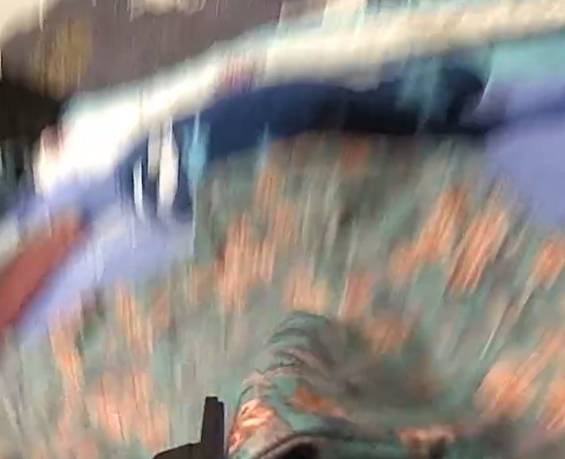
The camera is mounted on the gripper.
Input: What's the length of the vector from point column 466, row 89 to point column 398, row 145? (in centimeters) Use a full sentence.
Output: The straight-line distance between point column 466, row 89 and point column 398, row 145 is 10.2 centimetres.
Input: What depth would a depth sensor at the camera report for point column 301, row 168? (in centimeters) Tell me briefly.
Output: Point column 301, row 168 is at a depth of 25.8 centimetres.
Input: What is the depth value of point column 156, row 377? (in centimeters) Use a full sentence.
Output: In this image, the depth of point column 156, row 377 is roughly 24.1 centimetres.
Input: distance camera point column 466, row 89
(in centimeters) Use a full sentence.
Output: In this image, the depth of point column 466, row 89 is roughly 34.1 centimetres.
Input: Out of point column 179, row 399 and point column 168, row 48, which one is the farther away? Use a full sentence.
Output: Ranking point column 179, row 399 and point column 168, row 48 by depth, the farther comes out as point column 168, row 48.
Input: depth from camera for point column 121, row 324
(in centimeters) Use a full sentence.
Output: The camera sees point column 121, row 324 at a depth of 29.4 centimetres.
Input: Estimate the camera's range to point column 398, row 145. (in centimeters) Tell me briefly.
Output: The depth of point column 398, row 145 is 29.1 centimetres.
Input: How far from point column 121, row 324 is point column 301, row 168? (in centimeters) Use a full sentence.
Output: Between point column 301, row 168 and point column 121, row 324, the distance is 14.9 centimetres.
